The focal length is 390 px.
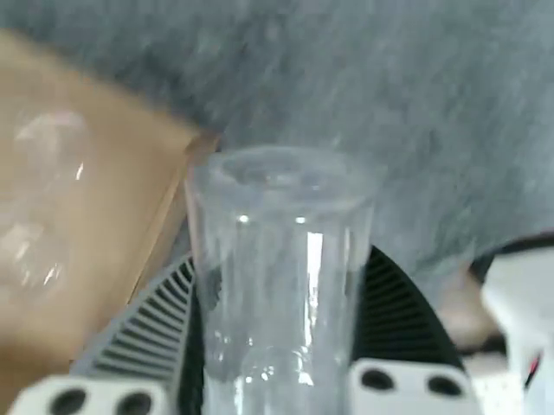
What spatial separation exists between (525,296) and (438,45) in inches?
4.63

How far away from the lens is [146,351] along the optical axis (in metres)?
0.096

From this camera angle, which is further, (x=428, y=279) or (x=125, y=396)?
(x=428, y=279)

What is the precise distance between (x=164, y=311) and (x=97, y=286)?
0.107m

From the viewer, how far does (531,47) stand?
17.4 centimetres

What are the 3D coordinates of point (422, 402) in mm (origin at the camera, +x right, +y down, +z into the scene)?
(29, 38, 79)

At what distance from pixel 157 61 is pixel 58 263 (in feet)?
0.362

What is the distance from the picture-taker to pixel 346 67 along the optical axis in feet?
0.574

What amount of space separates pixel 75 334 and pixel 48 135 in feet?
0.331

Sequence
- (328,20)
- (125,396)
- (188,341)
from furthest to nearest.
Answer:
(328,20) → (188,341) → (125,396)

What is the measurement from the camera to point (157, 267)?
191 mm

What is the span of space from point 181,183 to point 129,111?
0.041 m

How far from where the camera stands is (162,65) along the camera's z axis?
0.177m

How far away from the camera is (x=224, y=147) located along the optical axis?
7.17 inches

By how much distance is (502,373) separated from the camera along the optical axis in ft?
0.599

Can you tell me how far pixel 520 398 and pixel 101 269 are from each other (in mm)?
211

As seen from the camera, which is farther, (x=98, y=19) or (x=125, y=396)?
(x=98, y=19)

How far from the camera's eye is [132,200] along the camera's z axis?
191mm

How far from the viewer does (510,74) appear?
6.94 inches

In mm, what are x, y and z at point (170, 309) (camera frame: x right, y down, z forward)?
(-30, 28, 111)

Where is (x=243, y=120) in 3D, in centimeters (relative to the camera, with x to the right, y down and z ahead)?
(-1.5, -4.2, 18.0)

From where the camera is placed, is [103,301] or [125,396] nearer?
[125,396]

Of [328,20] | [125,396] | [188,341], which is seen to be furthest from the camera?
[328,20]
